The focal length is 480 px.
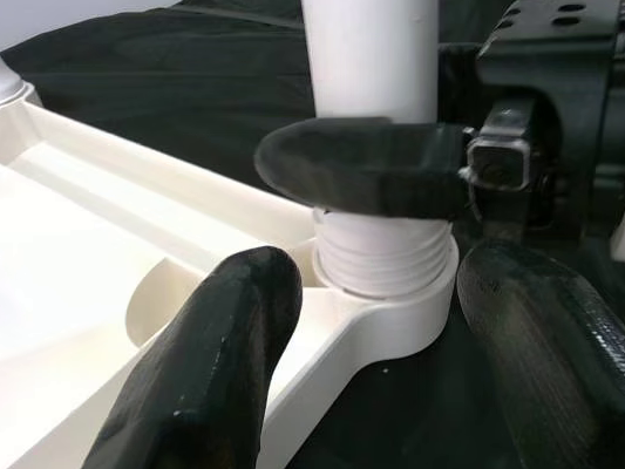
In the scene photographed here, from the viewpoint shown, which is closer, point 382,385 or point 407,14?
point 407,14

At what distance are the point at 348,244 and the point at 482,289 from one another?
3.06 inches

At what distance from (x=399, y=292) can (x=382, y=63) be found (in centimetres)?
7.9

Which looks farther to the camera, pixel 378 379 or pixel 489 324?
pixel 378 379

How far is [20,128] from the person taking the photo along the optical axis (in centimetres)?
34.4

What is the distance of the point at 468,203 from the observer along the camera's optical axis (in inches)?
4.46

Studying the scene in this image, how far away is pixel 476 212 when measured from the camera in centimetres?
11.6

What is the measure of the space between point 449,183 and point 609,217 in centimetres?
3.9

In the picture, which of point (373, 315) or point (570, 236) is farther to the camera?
point (373, 315)

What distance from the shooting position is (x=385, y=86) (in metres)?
0.134

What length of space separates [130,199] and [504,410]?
0.248 metres

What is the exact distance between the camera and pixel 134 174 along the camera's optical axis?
291 millimetres

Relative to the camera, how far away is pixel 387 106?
0.448ft

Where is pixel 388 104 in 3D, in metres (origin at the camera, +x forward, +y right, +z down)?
(0.136, 0.022, -0.037)

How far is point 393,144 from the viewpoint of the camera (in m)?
0.119

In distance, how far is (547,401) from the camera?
6.4 centimetres

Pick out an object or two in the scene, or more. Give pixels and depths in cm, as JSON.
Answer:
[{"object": "round corner socket", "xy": [396, 312], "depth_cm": 17.2}]

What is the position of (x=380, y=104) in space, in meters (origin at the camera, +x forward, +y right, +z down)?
(0.136, 0.020, -0.037)
